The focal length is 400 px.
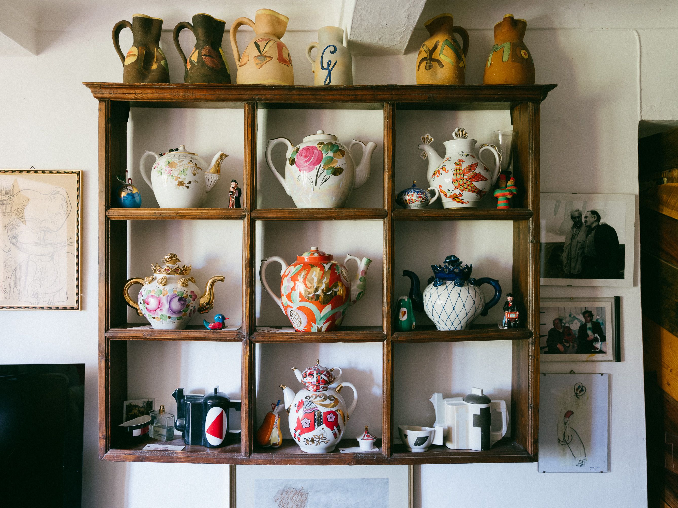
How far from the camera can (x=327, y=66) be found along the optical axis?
140cm

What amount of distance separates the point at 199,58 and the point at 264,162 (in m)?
0.42

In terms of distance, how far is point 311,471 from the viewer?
1.52 metres

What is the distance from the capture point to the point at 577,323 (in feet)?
5.23

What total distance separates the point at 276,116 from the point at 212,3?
0.51 m

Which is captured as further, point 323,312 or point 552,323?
point 552,323

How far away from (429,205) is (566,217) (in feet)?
1.79

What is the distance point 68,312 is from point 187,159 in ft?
2.55

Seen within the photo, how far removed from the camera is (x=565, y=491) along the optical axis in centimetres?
160

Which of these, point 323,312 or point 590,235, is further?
point 590,235

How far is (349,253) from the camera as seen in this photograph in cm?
155

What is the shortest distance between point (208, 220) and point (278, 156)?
1.21ft

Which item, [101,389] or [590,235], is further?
[590,235]

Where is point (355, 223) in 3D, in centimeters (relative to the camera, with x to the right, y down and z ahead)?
(6, -12, 155)

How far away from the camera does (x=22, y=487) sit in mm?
1332

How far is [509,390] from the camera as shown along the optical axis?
158 centimetres

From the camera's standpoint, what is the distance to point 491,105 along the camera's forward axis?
1.49 metres

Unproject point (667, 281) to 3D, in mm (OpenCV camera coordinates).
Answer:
(1296, 109, 1632)

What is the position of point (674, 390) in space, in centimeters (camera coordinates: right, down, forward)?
(130, 53, 160)

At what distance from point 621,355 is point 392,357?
0.95 metres

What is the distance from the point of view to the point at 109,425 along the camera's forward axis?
1.35 meters
